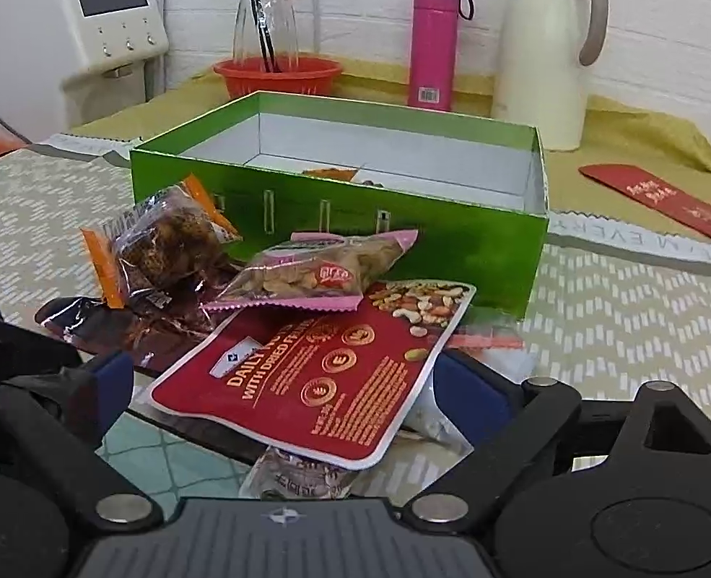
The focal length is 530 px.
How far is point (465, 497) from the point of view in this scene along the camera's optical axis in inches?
2.52

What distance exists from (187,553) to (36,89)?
890 millimetres

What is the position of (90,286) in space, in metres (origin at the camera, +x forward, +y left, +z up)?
(0.318, 0.169, -0.002)

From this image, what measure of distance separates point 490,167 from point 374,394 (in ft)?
1.095

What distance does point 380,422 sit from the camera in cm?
19.5

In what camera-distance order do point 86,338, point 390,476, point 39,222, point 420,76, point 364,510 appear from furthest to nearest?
point 420,76 → point 39,222 → point 86,338 → point 390,476 → point 364,510

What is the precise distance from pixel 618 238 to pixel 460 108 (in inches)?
16.00

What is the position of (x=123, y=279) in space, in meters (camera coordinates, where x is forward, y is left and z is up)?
(0.263, 0.120, 0.003)

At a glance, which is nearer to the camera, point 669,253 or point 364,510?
point 364,510

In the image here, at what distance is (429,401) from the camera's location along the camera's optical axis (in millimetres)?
227

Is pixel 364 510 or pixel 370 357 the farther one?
pixel 370 357

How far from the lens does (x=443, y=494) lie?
0.065m

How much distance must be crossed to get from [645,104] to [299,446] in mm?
740

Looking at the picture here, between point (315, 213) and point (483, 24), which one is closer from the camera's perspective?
point (315, 213)

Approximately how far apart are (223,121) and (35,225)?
191 mm

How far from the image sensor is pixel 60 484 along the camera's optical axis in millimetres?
58

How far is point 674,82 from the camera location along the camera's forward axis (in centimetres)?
65.2

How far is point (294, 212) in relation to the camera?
0.326m

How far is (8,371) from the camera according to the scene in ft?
0.429

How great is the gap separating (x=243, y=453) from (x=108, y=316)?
114mm

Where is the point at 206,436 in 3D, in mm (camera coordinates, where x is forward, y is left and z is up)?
(228, 64, -67)

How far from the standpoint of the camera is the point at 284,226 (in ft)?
1.097

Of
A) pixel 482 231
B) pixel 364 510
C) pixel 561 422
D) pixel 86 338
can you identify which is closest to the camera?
pixel 364 510
